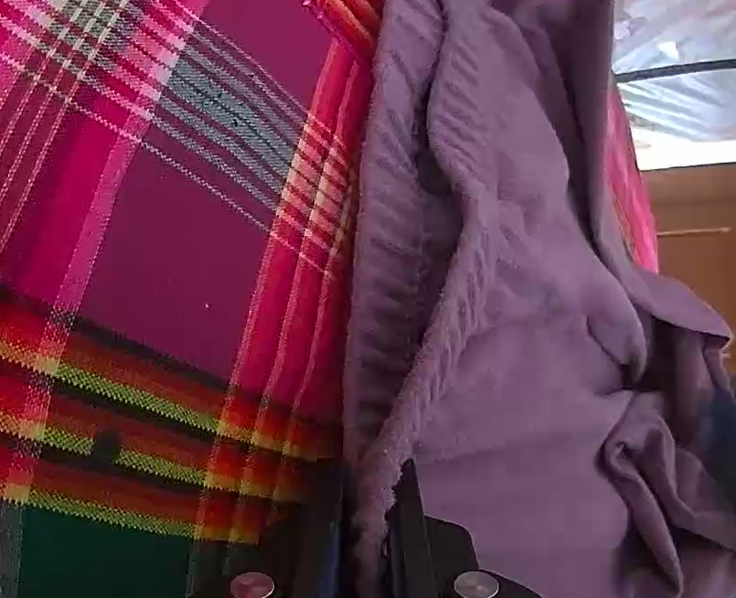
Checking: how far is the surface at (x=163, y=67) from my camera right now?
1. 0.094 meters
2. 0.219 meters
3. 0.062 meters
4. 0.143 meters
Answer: 1
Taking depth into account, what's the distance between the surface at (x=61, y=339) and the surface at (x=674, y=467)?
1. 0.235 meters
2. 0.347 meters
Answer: 2
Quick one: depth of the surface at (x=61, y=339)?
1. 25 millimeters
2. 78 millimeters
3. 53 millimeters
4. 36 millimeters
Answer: 2
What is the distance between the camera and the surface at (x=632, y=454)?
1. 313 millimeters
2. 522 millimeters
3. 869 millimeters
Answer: 1
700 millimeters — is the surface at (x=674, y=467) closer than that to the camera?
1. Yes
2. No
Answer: 1
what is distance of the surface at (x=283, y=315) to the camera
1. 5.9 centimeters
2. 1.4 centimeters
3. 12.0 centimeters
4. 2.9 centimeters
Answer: 3
